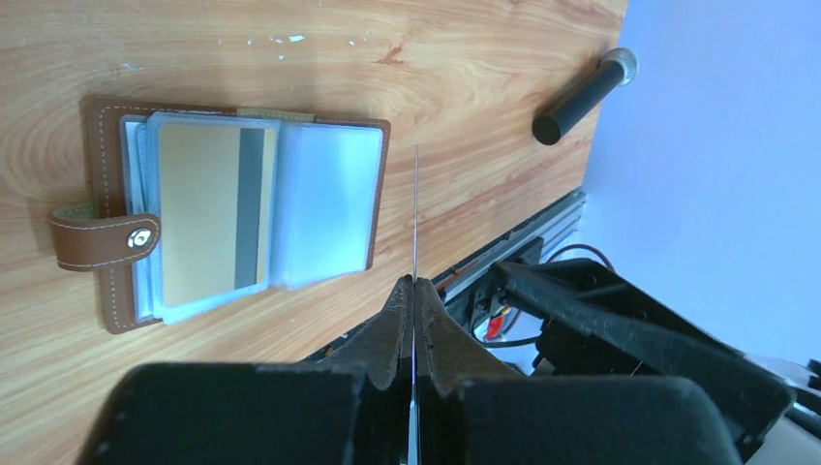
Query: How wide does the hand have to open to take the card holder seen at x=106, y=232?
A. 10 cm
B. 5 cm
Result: A.
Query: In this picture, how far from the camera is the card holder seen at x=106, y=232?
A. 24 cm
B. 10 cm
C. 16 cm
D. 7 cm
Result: C.
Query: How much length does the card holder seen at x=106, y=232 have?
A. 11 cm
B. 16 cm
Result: B.
